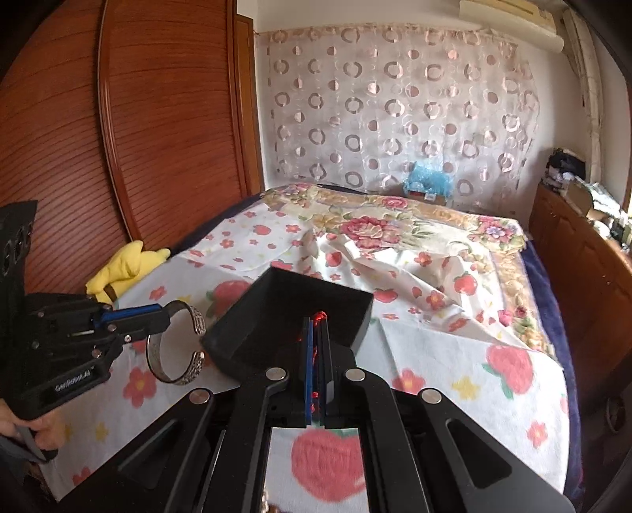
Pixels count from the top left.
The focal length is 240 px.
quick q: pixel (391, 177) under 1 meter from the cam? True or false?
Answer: false
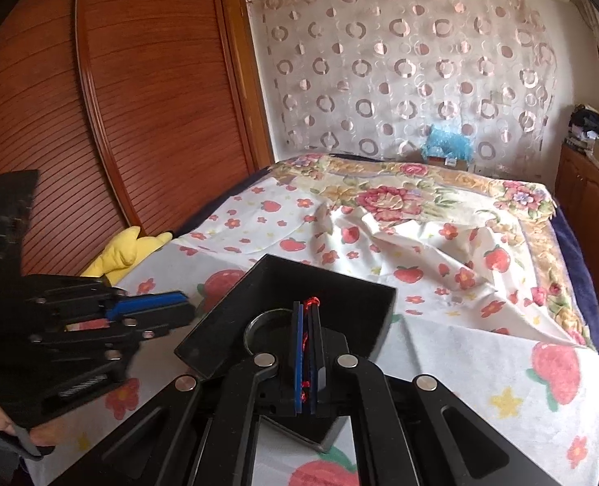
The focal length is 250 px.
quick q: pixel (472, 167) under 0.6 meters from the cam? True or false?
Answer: false
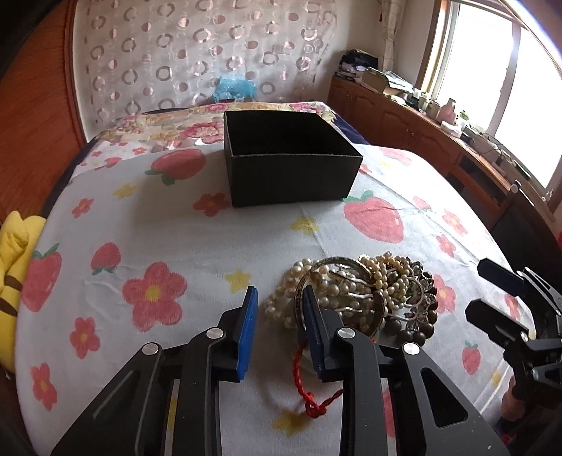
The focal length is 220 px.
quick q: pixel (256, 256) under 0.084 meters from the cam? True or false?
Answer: false
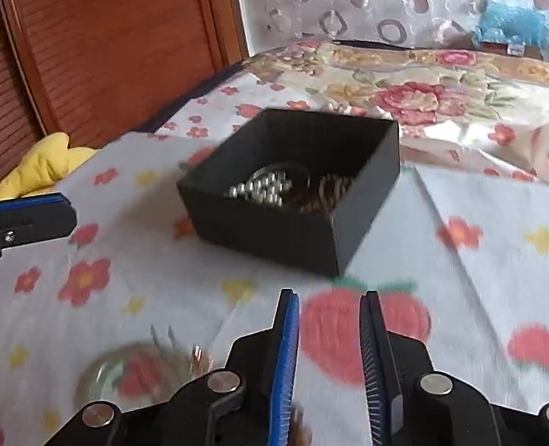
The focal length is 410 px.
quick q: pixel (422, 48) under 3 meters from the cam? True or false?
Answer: true
